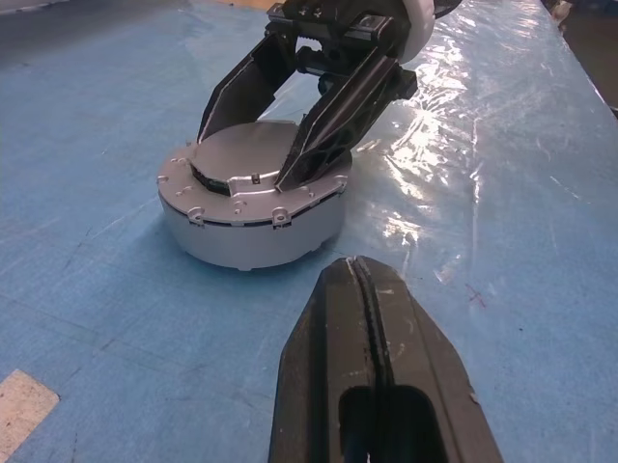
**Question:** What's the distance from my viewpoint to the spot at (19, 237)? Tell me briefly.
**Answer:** Relative to the camera, the spot at (19, 237) sits at a depth of 0.194 metres.

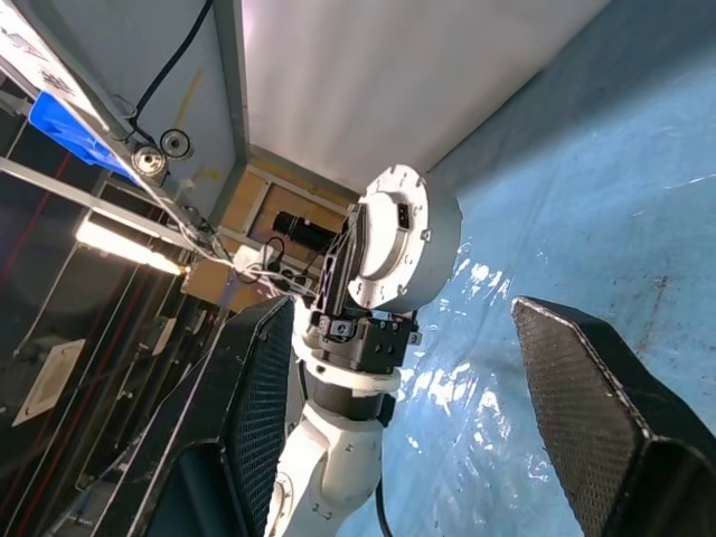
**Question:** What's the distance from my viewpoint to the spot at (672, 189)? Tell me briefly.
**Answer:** Relative to the camera, the spot at (672, 189) sits at a depth of 0.260 metres.

